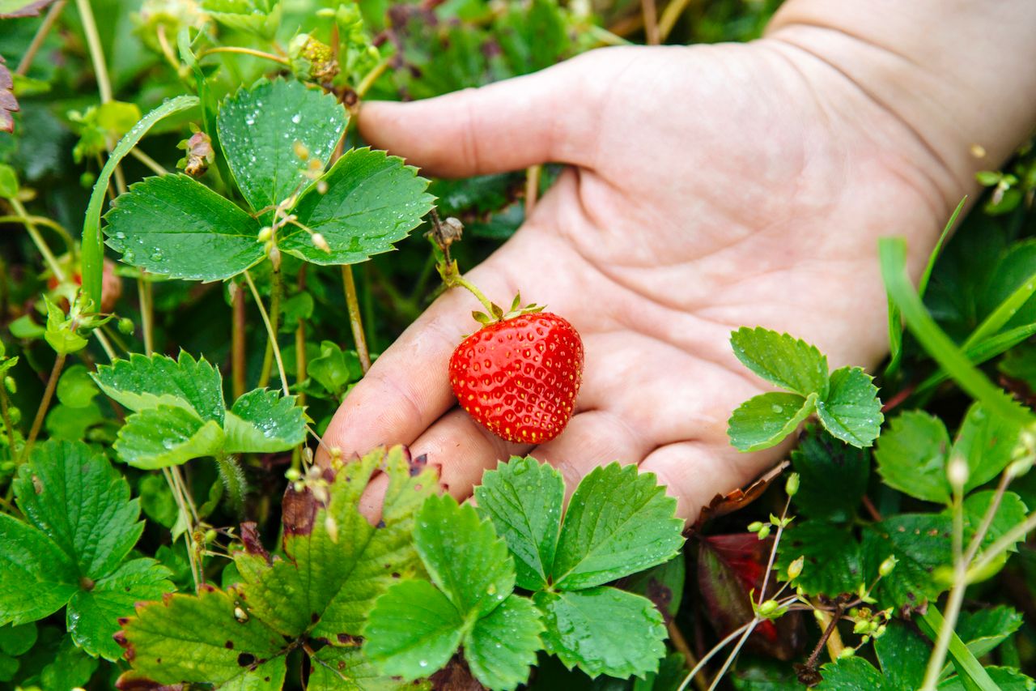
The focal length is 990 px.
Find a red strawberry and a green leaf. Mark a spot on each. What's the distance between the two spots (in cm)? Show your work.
Red strawberry: at (520, 376), depth ≈ 19.9 cm
Green leaf: at (102, 189), depth ≈ 19.6 cm
Offset in the image plane ≈ 9.1 cm
Depth offset = 19.9 − 19.6 = 0.3 cm
Total distance = √(offset in the image plane² + depth offset²) = √(9.1² + 0.3²) = 9.1 cm
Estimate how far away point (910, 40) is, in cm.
24.3
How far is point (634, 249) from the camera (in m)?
0.237
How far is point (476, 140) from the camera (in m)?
0.233
